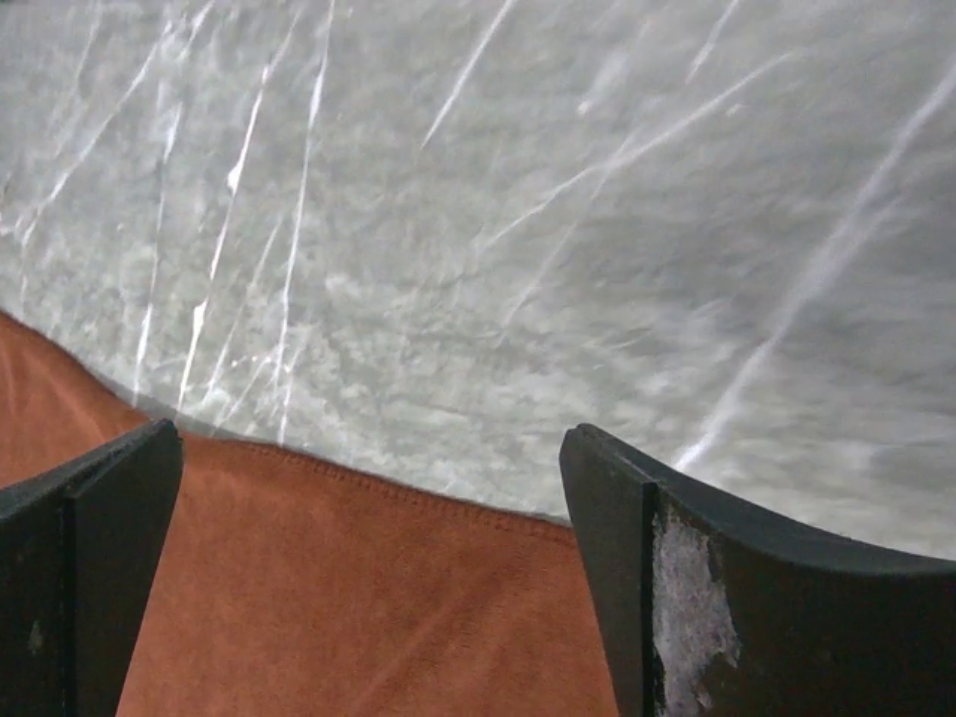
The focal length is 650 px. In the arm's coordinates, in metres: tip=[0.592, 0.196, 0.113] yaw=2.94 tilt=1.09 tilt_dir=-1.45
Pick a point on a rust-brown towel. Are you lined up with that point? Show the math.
Rust-brown towel: at (359, 596)
Spot straight below the gripper: (525, 438)
Offset right in the picture ≈ -0.072 m
Offset up in the picture ≈ -0.063 m
Picture right, in the arm's axes = (cos(yaw), sin(yaw)) = (cos(2.94), sin(2.94)) = (-0.980, 0.200)
Picture up, in the arm's axes = (-sin(yaw), cos(yaw)) = (-0.200, -0.980)
Move = offset right * picture right + offset up * picture up = -0.072 * (-0.980, 0.200) + (-0.063) * (-0.200, -0.980) = (0.083, 0.047) m
Goal = tip + move = (0.592, 0.196) + (0.083, 0.047) = (0.675, 0.243) m
Length of the move = sqrt(0.083^2 + 0.047^2) = 0.095 m
Lined up (within 0.02 m)? 0.095 >= 0.02, so no
